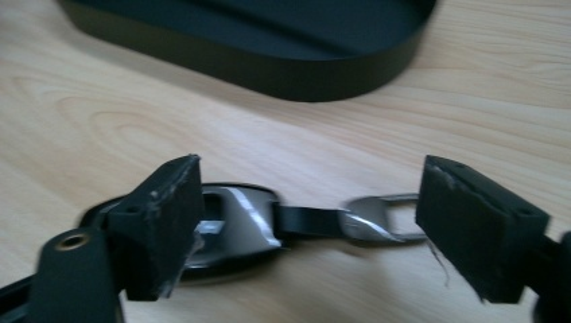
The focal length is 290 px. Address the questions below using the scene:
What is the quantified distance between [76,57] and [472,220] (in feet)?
0.817

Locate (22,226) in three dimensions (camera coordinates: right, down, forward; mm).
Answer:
(-124, 31, 137)

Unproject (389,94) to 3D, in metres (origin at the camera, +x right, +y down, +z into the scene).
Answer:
(0.061, -0.039, 0.170)

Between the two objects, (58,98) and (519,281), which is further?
(58,98)

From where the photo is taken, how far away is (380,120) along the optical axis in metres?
0.160

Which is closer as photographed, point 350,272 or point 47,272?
point 47,272

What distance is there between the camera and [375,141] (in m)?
0.153

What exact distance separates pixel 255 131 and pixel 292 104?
0.028 meters

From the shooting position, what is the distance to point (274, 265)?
12.2 cm

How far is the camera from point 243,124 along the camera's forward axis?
6.44 inches

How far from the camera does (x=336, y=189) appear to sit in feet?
0.458

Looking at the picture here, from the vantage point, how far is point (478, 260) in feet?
0.228

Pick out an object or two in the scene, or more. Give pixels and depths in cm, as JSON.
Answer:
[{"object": "fob", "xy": [229, 228], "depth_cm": 11.5}]

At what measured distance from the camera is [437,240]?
0.085 metres

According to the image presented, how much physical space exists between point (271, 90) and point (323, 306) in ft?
0.374

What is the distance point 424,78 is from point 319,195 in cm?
10.2

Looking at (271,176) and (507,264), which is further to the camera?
(271,176)

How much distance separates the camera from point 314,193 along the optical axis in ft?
0.456
